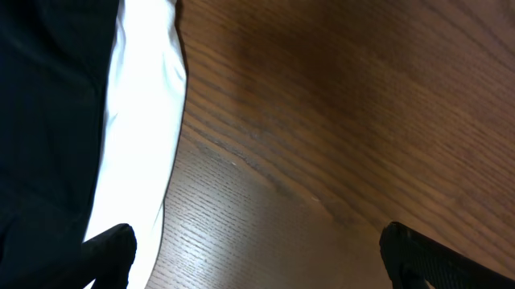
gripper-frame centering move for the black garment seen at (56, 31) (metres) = left by 0.151, then up by 0.063
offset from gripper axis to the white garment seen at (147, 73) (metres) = left by 0.090, then up by 0.032
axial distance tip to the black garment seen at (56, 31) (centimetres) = 14.0
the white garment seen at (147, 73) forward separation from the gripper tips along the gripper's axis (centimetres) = 14.3
